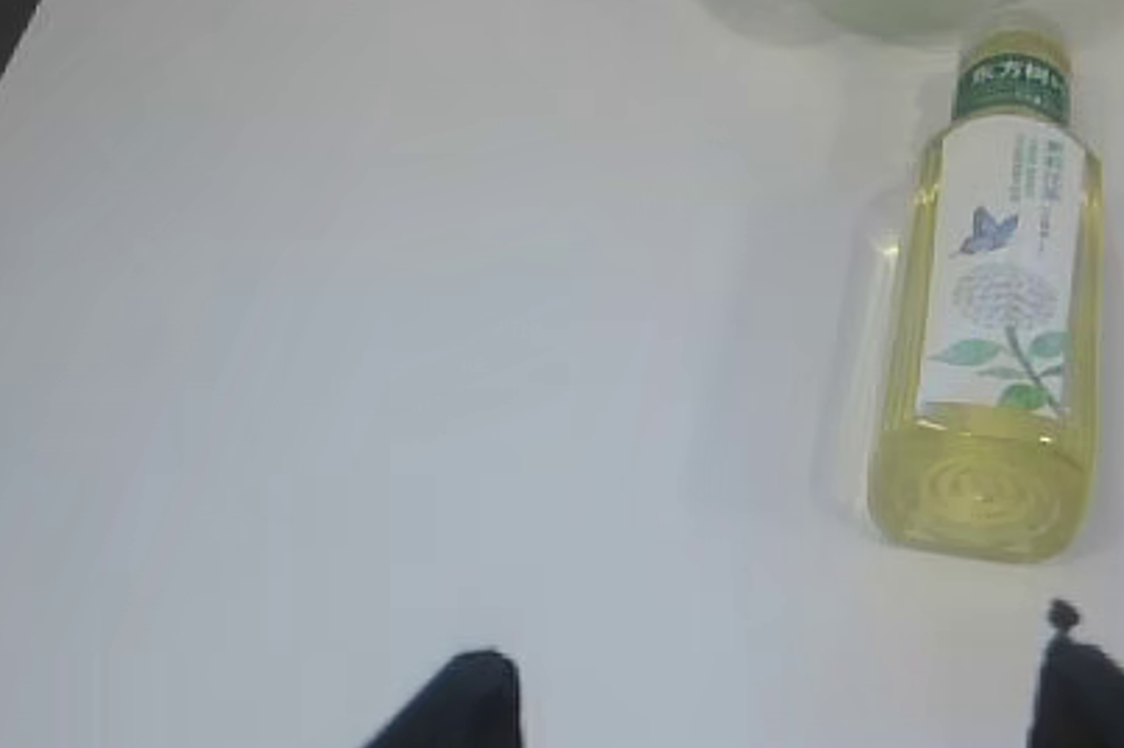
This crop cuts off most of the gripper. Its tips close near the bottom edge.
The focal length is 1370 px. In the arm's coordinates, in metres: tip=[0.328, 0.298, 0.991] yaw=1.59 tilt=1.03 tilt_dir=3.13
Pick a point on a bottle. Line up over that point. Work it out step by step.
Bottle: pixel (985, 300)
Where the gripper would land: below the image
Error right in the image ≈ 0.070 m
Error up in the image ≈ 0.206 m
Image right, in the arm's axes = (cos(yaw), sin(yaw)) = (cos(1.59), sin(1.59)) = (-0.019, 1.000)
Image up, in the arm's axes = (-sin(yaw), cos(yaw)) = (-1.000, -0.019)
Move = error right · image right + error up · image up = 0.070 · (-0.019, 1.000) + 0.206 · (-1.000, -0.019) = (-0.207, 0.066) m
Target = tip + move = (0.328, 0.298) + (-0.207, 0.066) = (0.121, 0.364) m
Length of the move = √((-0.207)² + 0.066²) = 0.217 m
Lined up already (within 0.02 m)? 0.217 ≥ 0.02, so no
